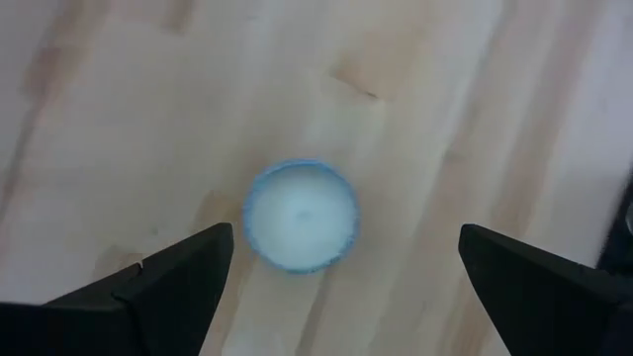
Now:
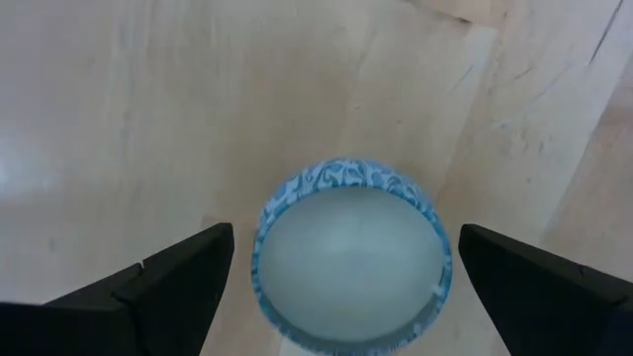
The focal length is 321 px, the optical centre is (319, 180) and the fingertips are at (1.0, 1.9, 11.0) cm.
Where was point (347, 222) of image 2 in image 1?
[303, 188]
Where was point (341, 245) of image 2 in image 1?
[299, 201]
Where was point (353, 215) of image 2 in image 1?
[307, 183]
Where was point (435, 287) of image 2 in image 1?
[349, 229]
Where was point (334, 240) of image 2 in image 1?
[295, 199]
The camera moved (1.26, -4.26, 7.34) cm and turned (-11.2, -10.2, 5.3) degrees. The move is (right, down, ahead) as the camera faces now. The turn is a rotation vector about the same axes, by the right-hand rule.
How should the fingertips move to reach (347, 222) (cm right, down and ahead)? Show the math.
Match in image 1: (303, 188)
Lens distortion: small
Without the rotation = (303, 188) rotated by (11.2, 10.2, -5.3) degrees = (359, 123)
Shift in y = 123 - 222 = -99 px
Pixels from centre = 123 - 180 = -57 px
Depth = (focal length · move down - pixels from centre · move ahead) / shift = (321 · (-4.26) - (-57) · 7.34) / (-99) = (-1367.46 - (-418.38)) / (-99) = -949.08 / (-99) = 9.6 cm
Right of the camera = (x - centre x) · depth / focal length = (347 - 319) · 9.6 / 321 = 0.8 cm
Down from the camera = (y - centre y) · depth / focal length = (222 - 180) · 9.6 / 321 = 1.3 cm
From the fingertips = (right, down, depth) - fingertips = (0.8, 1.3, 9.6) - (1.0, 1.9, 11.0) = (-0.2, -0.6, -1.4) cm
Would closing now pinch that exact spot? maybe
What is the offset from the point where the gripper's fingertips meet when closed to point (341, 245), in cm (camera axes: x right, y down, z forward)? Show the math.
Match in image 1: (299, 201)
Lens distortion: small
Without the rotation = (299, 201) rotated by (11.2, 10.2, -5.3) degrees = (356, 137)
Shift in y = 137 - 245 = -108 px
Pixels from centre = 137 - 180 = -43 px
Depth = (focal length · move down - pixels from centre · move ahead) / shift = (321 · (-4.26) - (-43) · 7.34) / (-108) = (-1367.46 - (-315.62)) / (-108) = -1051.84 / (-108) = 9.7 cm
Right of the camera = (x - centre x) · depth / focal length = (341 - 319) · 9.7 / 321 = 0.7 cm
Down from the camera = (y - centre y) · depth / focal length = (245 - 180) · 9.7 / 321 = 2.0 cm
From the fingertips = (right, down, depth) - fingertips = (0.7, 2.0, 9.7) - (1.0, 1.9, 11.0) = (-0.3, 0.1, -1.3) cm
Would closing now pinch that exact spot? yes
